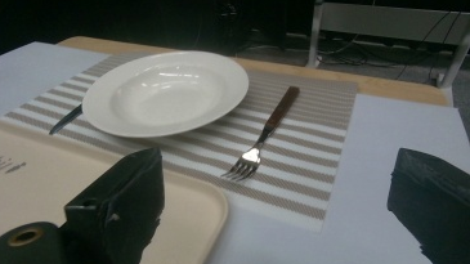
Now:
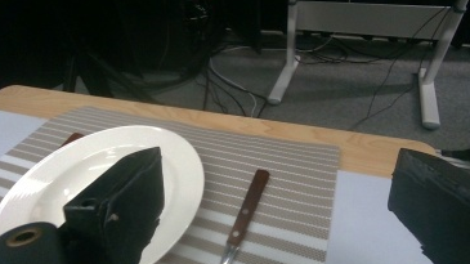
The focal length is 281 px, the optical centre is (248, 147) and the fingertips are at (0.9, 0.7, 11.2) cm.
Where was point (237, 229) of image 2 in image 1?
[273, 118]
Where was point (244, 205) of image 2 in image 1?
[279, 105]
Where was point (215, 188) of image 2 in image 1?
[254, 98]
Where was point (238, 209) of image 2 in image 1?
[274, 108]
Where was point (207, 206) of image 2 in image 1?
[247, 108]
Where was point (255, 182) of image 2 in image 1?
[288, 93]
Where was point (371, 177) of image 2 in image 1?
[385, 98]
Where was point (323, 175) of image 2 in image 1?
[344, 95]
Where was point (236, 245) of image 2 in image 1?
[272, 128]
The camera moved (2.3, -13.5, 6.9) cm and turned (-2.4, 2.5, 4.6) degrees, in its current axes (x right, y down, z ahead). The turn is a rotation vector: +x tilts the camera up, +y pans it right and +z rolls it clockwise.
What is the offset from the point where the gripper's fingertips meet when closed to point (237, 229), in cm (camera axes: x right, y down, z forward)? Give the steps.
Same point in image 1: (273, 118)
Lens distortion: small
Corrected for the turn = (273, 118) rotated by (2.4, -2.5, -4.6) degrees = (258, 105)
Disparity in y = 105 - 229 = -124 px
Pixels from centre = 105 - 147 = -42 px
Depth = (focal length · move down - pixels from centre · move ahead) / disparity = (281 · (-13.5) - (-42) · 6.9) / (-124) = (-3793.5 - (-289.8)) / (-124) = -3503.7 / (-124) = 28.3 cm
Right of the camera = (x - centre x) · depth / focal length = (237 - 248) · 28.3 / 281 = -1.1 cm
Down from the camera = (y - centre y) · depth / focal length = (229 - 147) · 28.3 / 281 = 8.3 cm
From the fingertips = (right, down, depth) - fingertips = (-1.1, 8.3, 28.3) - (0.9, 0.7, 11.2) = (-2.0, 7.6, 17.1) cm
Would the fingertips close on that exact spot? no
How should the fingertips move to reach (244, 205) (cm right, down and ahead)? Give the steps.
Same point in image 1: (279, 105)
Lens distortion: small
Corrected for the turn = (279, 105) rotated by (2.4, -2.5, -4.6) degrees = (263, 91)
Disparity in y = 91 - 205 = -114 px
Pixels from centre = 91 - 147 = -56 px
Depth = (focal length · move down - pixels from centre · move ahead) / disparity = (281 · (-13.5) - (-56) · 6.9) / (-114) = (-3793.5 - (-386.4)) / (-114) = -3407.1 / (-114) = 29.9 cm
Right of the camera = (x - centre x) · depth / focal length = (244 - 248) · 29.9 / 281 = -0.4 cm
Down from the camera = (y - centre y) · depth / focal length = (205 - 147) · 29.9 / 281 = 6.2 cm
From the fingertips = (right, down, depth) - fingertips = (-0.4, 6.2, 29.9) - (0.9, 0.7, 11.2) = (-1.3, 5.5, 18.7) cm
Would the fingertips close on that exact spot? no
